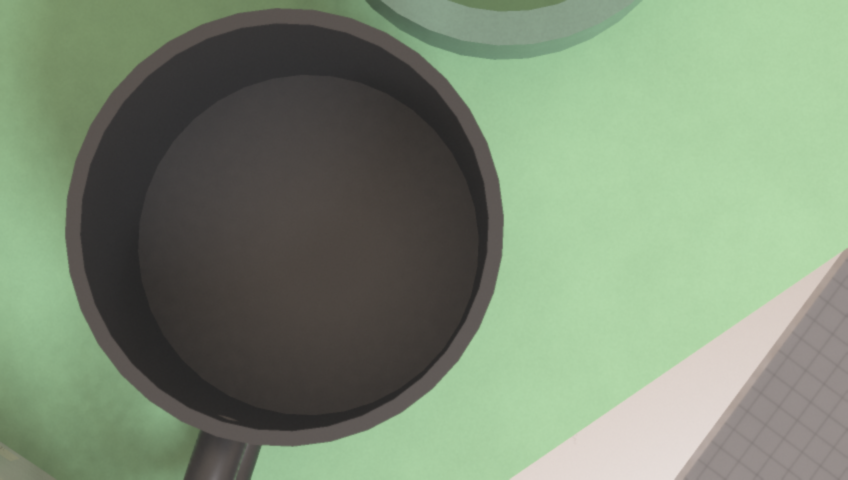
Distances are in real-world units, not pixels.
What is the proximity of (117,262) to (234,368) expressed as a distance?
0.155 ft

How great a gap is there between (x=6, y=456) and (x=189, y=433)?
4.3 centimetres

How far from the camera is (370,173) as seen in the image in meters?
0.473

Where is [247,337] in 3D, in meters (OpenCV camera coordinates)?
(-0.041, 0.023, 0.471)

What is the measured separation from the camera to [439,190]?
473 mm

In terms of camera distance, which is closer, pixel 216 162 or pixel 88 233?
pixel 88 233

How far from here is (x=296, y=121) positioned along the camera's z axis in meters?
0.474

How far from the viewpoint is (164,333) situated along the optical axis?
472mm

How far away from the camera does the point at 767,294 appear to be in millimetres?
476

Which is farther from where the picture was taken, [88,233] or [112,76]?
[112,76]

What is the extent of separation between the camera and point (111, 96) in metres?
0.395

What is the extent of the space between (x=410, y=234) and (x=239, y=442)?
0.087 metres

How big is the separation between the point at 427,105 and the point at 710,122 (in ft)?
0.259

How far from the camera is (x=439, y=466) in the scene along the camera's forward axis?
0.474m

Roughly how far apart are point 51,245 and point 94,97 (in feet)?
0.120

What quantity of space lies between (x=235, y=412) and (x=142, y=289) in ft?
0.175

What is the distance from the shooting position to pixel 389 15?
0.468m

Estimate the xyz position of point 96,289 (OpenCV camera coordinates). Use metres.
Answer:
(-0.065, 0.010, 0.401)

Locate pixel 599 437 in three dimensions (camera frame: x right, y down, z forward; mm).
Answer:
(41, 47, 476)

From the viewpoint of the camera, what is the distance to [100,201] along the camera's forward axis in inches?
16.33
